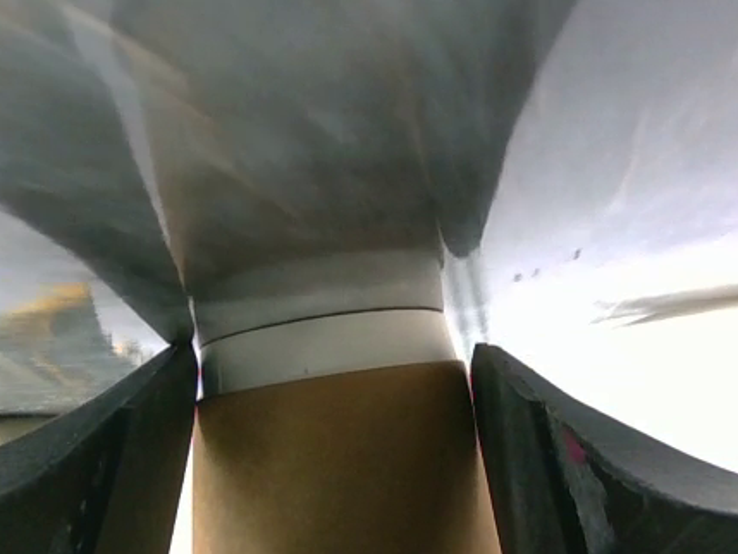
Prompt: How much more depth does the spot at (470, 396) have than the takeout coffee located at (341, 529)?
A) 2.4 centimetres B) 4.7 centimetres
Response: A

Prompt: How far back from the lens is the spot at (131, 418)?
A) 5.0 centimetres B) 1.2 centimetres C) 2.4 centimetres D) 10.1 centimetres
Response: D

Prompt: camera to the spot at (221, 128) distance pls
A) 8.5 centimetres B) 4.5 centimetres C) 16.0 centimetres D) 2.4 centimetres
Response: A

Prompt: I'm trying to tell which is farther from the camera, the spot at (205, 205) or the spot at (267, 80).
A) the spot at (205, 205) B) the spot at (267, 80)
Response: A

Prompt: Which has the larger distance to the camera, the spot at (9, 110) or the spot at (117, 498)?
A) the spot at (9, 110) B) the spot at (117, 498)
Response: B

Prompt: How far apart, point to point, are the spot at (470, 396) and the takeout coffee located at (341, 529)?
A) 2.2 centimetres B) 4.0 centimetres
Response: B

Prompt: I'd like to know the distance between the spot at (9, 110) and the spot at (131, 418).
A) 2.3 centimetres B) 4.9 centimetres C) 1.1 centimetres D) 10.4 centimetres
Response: B

